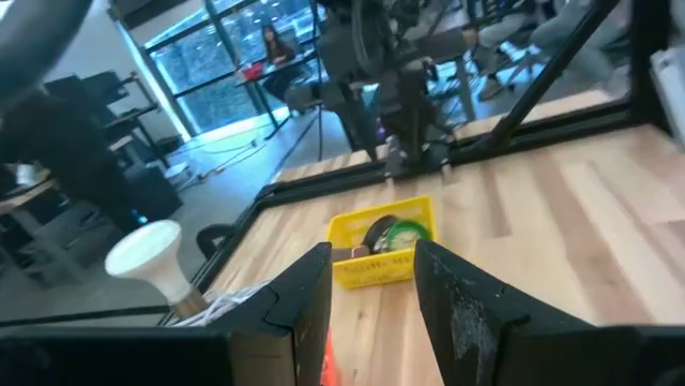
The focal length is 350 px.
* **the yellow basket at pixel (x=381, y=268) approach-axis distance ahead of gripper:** 280 millimeters.
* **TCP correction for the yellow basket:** 34 millimeters right, then 176 millimeters down.
